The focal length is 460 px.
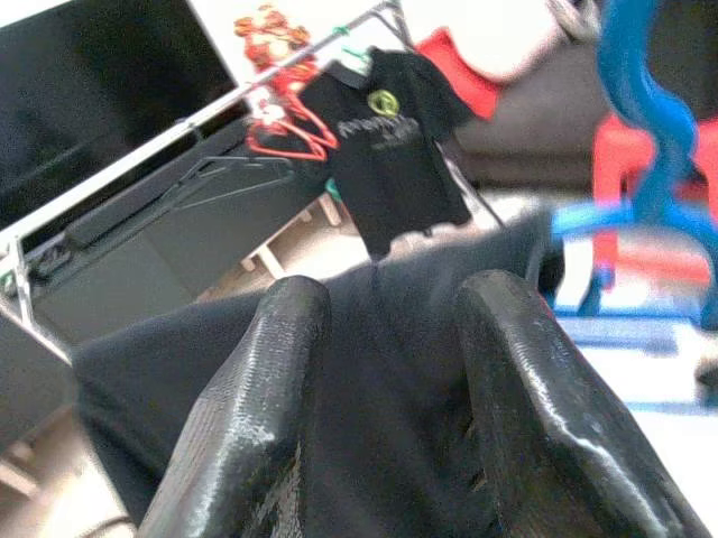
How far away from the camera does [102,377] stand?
6.72 inches

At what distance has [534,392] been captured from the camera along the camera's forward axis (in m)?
0.06

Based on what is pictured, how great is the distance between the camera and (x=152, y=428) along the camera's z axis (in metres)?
0.17

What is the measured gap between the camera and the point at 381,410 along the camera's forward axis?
0.12 meters

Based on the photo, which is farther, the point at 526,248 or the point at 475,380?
the point at 526,248

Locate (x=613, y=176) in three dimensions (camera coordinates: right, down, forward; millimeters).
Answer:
(533, -189, 958)

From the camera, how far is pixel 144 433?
0.18 m

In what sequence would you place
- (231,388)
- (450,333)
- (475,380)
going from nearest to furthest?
(231,388) < (475,380) < (450,333)

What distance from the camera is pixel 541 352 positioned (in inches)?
2.59

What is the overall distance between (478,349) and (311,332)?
0.03 meters

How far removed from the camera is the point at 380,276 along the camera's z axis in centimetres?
11.9

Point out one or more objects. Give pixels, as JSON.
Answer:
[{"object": "black cloth", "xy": [370, 448]}]

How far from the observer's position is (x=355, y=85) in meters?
1.08

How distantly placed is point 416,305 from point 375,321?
0.45 inches

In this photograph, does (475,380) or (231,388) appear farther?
(475,380)

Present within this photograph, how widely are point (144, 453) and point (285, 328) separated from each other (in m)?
0.15

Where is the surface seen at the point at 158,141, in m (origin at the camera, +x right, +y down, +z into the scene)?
(-0.375, -0.229, 0.837)
